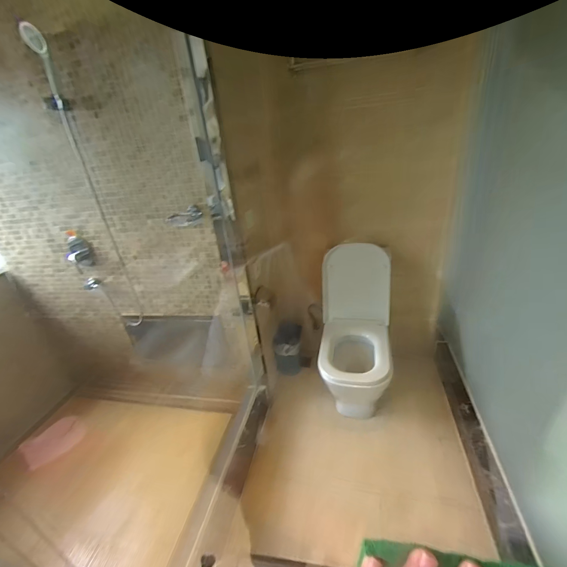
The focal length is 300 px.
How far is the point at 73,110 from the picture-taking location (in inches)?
46.33

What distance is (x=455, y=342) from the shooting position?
1542 mm

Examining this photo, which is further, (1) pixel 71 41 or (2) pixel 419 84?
(2) pixel 419 84

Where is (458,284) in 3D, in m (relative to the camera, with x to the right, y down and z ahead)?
(0.900, 0.006, 1.529)

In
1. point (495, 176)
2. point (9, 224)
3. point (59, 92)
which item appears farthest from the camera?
point (9, 224)

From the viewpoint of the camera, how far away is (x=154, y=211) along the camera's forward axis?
1.255 meters

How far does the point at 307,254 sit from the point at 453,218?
0.858 meters

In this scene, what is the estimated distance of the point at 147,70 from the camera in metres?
1.108

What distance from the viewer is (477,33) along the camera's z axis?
3.851 feet

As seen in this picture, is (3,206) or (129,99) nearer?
(129,99)

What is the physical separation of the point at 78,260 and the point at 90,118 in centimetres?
64.5

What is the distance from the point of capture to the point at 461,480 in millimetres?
1167

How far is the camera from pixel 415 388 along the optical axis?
1.630 metres

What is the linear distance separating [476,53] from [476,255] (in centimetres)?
85.1

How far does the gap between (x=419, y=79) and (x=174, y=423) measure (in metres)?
2.107

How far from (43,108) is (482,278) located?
6.756 feet

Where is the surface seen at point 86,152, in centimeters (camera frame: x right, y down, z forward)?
(-80.6, -53.6, 121.8)

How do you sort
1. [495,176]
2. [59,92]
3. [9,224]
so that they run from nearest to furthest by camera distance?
[59,92]
[495,176]
[9,224]

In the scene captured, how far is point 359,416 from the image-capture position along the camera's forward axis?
1.521 meters

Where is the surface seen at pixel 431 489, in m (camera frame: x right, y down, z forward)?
(0.558, 0.777, 1.125)

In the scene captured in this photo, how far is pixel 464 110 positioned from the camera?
1334 millimetres

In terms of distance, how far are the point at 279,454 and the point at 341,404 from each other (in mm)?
401

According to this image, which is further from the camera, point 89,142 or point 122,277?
point 122,277
